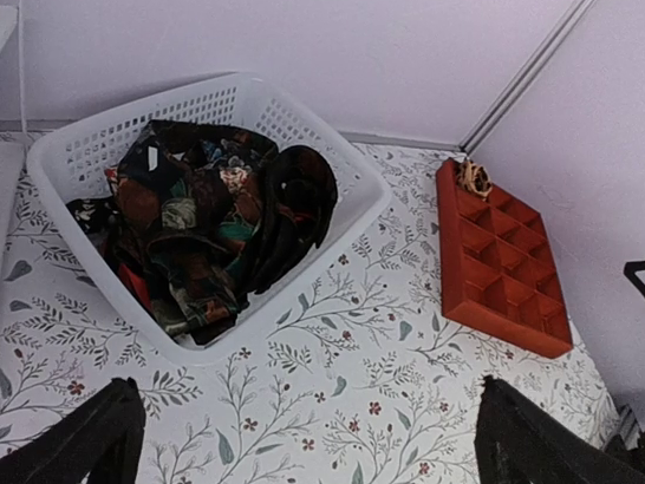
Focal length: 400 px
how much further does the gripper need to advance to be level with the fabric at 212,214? I'd say 30.2cm.
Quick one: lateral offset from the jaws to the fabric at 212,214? 10.0cm left, roughly.
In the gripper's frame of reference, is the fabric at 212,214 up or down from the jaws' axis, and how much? Shift 9.9cm down.
